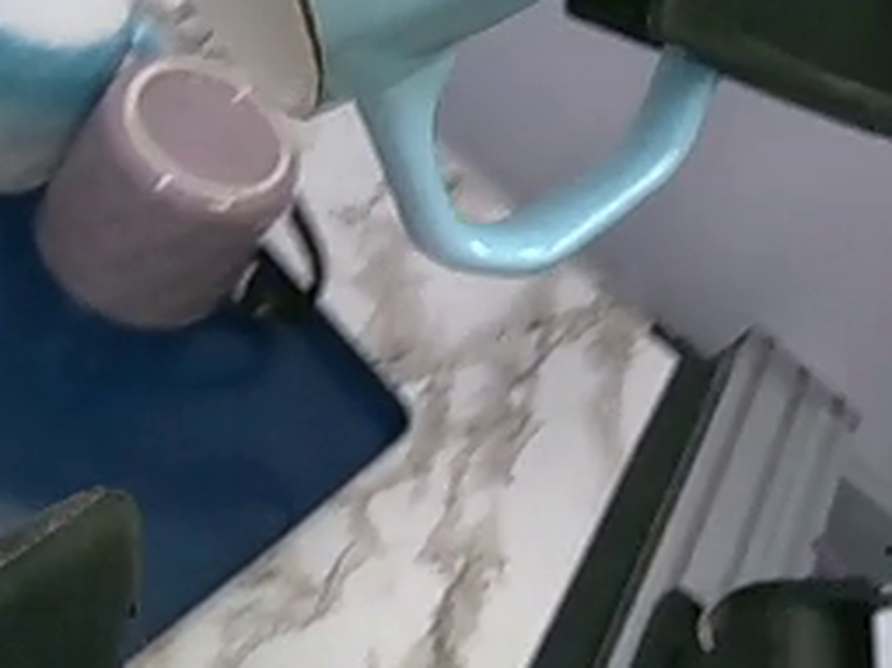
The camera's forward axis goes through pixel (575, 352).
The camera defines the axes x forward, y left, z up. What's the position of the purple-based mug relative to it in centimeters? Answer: (52.9, 15.6, 6.7)
